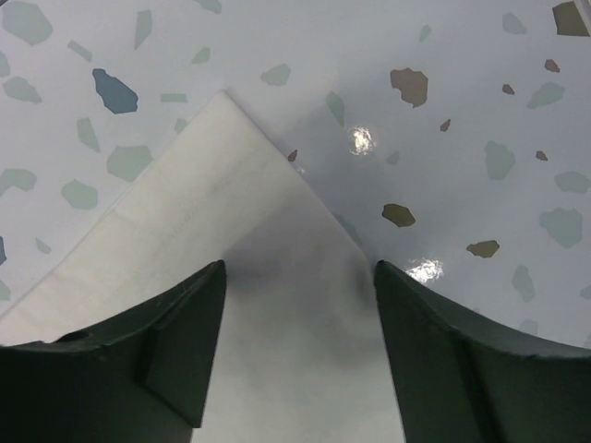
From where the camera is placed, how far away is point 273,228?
5.91 inches

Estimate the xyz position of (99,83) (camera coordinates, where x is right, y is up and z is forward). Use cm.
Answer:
(-8.1, 5.7, 14.2)

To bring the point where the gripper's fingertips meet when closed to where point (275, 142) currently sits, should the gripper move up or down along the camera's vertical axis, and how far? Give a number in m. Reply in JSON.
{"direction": "up", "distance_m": 0.051}

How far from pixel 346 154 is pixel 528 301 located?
0.324ft

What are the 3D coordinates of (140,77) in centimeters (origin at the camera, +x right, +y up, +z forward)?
(-6.4, 5.9, 14.2)

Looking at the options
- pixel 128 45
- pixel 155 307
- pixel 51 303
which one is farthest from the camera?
pixel 51 303

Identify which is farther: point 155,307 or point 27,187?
point 27,187

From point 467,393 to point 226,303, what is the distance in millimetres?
110

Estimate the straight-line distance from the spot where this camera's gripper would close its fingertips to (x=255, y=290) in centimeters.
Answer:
2.2

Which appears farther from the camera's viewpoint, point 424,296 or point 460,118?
point 460,118

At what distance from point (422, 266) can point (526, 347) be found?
0.09 metres

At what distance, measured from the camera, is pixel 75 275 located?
0.515 feet

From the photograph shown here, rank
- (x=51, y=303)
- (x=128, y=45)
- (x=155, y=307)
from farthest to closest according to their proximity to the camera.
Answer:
(x=51, y=303) → (x=128, y=45) → (x=155, y=307)

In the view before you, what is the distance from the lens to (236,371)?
162 mm

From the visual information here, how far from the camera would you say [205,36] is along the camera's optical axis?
138 millimetres

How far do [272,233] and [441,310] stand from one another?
0.08m

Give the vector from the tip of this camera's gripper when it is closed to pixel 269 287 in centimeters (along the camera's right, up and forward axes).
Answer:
(-1.3, -0.8, 0.5)

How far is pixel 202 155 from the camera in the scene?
146mm

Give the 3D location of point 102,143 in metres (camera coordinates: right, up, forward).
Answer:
(-0.081, 0.034, 0.147)

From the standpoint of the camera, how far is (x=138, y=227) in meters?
0.15

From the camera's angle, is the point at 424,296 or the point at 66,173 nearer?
the point at 424,296

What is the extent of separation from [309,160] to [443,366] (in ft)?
0.30

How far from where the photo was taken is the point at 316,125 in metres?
0.14

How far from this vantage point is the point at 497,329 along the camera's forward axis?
0.08m

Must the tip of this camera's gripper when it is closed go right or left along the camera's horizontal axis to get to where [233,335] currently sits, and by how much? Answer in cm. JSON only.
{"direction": "left", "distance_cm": 2.9}

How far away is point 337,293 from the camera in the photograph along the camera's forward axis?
0.15m

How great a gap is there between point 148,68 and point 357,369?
0.499 feet
